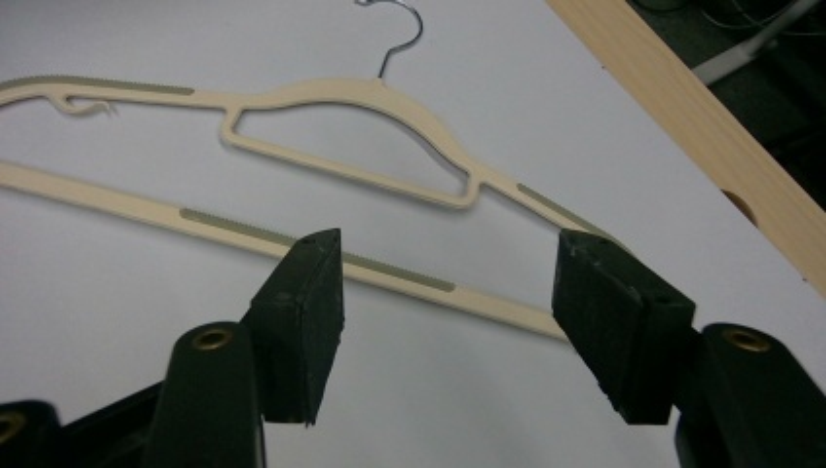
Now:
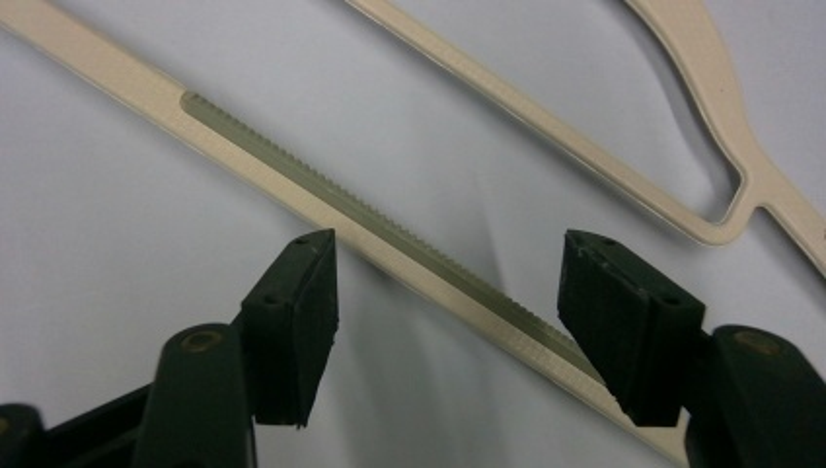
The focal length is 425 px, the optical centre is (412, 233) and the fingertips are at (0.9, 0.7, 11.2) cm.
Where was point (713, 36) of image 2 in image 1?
[432, 116]
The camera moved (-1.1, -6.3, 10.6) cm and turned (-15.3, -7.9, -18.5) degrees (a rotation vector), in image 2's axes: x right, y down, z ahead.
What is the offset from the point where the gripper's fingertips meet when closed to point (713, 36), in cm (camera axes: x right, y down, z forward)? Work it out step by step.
Same point in image 1: (432, 116)
Lens distortion: small
Corrected for the turn = (432, 116) rotated by (15.3, 7.9, 18.5) degrees = (558, 3)
Shift in x = 558 - 713 = -155 px
Pixels from centre = 558 - 412 = 146 px
Depth = (focal length * move right - pixels from centre * move ahead) / shift = (425 * (-1.1) - 146 * 10.6) / (-155) = (-467.5 - 1547.6) / (-155) = -2015.1 / (-155) = 13.0 cm
Right of the camera = (x - centre x) * depth / focal length = (713 - 412) * 13.0 / 425 = 9.2 cm
Down from the camera = (y - centre y) * depth / focal length = (36 - 233) * 13.0 / 425 = -6.0 cm
From the fingertips = (right, down, depth) - fingertips = (9.2, -6.0, 13.0) - (0.9, 0.7, 11.2) = (8.3, -6.7, 1.8) cm
Between the fingers? no
